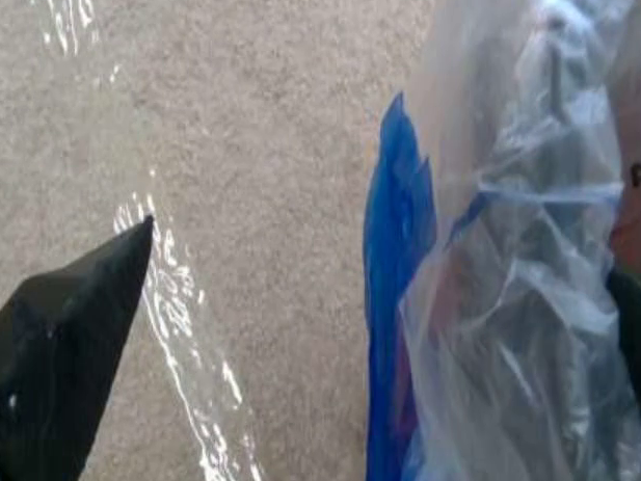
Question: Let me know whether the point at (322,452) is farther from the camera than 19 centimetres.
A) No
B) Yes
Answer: B) Yes

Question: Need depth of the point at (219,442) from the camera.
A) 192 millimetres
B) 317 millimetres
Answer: B) 317 millimetres

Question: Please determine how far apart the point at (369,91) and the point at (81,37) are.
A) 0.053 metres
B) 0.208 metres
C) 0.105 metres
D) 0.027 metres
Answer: B) 0.208 metres

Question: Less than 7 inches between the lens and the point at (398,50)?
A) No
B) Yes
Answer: A) No

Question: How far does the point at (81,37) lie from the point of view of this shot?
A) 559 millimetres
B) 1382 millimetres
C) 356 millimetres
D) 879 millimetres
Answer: C) 356 millimetres

